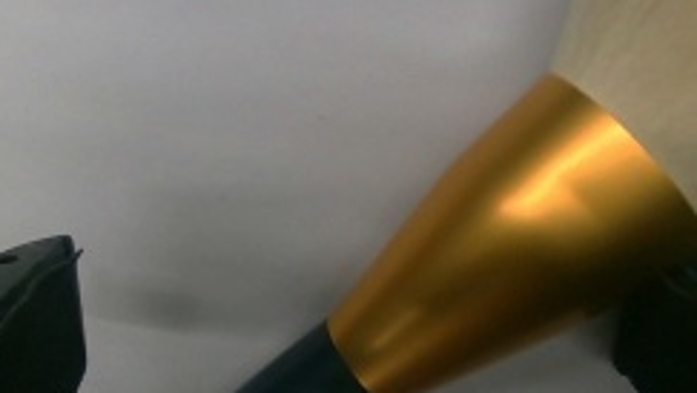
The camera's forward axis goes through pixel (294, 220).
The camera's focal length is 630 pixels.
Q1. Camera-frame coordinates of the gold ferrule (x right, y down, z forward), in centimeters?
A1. (3.3, 0.0, 7.9)

